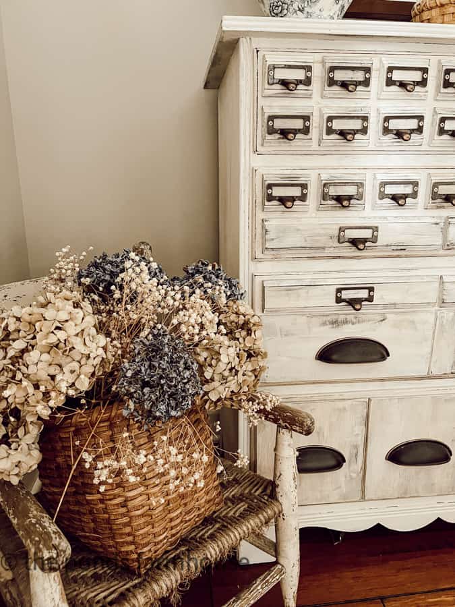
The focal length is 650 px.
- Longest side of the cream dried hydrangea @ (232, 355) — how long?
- The actual length of the cream dried hydrangea @ (232, 355) is close to 6.2 inches.
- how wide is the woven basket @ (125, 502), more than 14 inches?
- No
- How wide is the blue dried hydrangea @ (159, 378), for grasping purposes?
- Measured across, the blue dried hydrangea @ (159, 378) comes to 4.4 inches.
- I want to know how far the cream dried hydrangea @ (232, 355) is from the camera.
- From where the picture was taken, the cream dried hydrangea @ (232, 355) is about 37.4 inches away.
